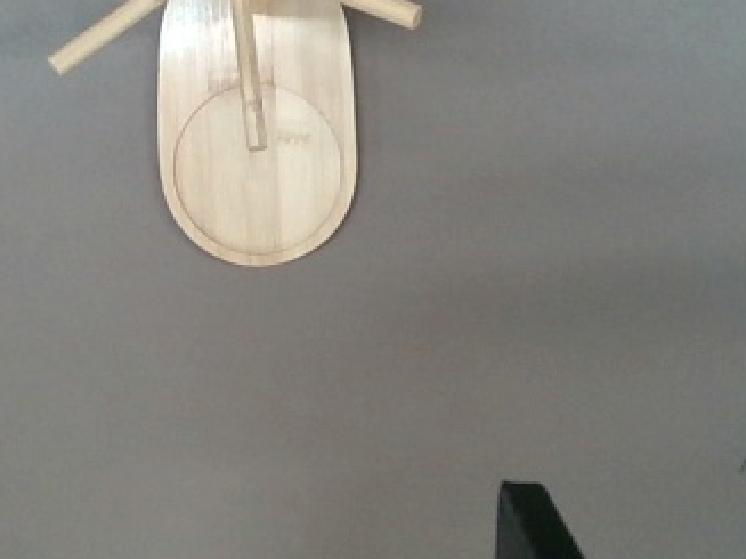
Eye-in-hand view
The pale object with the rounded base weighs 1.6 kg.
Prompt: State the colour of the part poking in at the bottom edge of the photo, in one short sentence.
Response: The part at the bottom edge is black.

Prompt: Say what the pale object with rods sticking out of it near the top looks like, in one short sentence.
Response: It looks like a wooden rack with pegs, such as a mug stand.

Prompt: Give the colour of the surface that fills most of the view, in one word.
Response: Gray

Prompt: What is the distance that the fingertips are from the rack at pixel (252, 135)?
Response: around 289 mm

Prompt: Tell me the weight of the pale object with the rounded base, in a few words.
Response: 1.6 kg

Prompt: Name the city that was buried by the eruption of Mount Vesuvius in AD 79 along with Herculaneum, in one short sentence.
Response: Pompeii was buried by the eruption along with Herculaneum.

